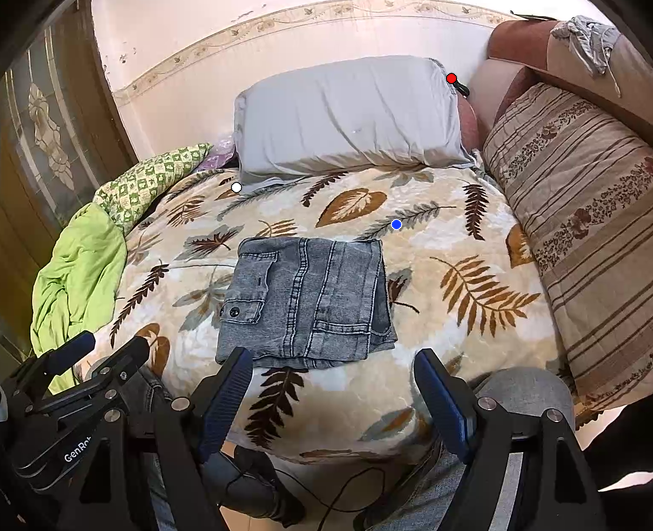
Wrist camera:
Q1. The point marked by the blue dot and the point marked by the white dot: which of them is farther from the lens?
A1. The point marked by the white dot

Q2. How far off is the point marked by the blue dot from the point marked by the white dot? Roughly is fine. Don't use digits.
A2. Fifty-two centimetres

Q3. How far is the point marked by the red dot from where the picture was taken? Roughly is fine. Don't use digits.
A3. Sixty-nine centimetres

